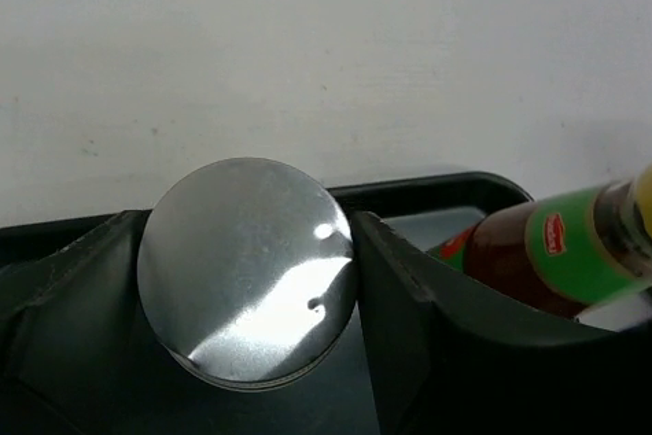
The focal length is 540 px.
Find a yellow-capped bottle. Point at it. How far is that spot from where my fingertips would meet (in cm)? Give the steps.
Where the fingertips would meet: pixel (247, 225), depth ≈ 14.9 cm
Yellow-capped bottle: pixel (568, 253), depth ≈ 18.1 cm
Forward = object depth − fingertip depth = 18.1 − 14.9 = 3.2 cm
Right of the fingertips ≈ 10.9 cm
Down from the fingertips ≈ 1.3 cm
Straight-line distance = √(forward² + right² + down²) = √(3.2² + 10.9² + 1.3²) = 11.4 cm
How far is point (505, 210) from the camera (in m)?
0.232
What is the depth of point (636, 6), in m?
0.407
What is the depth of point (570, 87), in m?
0.376
